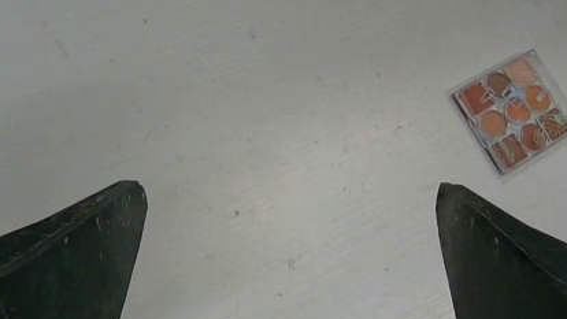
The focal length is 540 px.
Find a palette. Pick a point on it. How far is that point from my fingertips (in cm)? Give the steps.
Where the fingertips would meet: pixel (288, 195), depth ≈ 14.9 cm
Palette: pixel (517, 110), depth ≈ 37.4 cm
Forward = object depth - fingertip depth = 37.4 - 14.9 = 22.5 cm
Right of the fingertips ≈ 15.1 cm
Down from the fingertips ≈ -3.4 cm
Distance = √(forward² + right² + down²) = √(22.5² + 15.1² + (-3.4)²) = 27.3 cm
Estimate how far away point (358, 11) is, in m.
0.377
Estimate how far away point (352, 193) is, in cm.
34.2
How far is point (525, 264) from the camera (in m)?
0.089
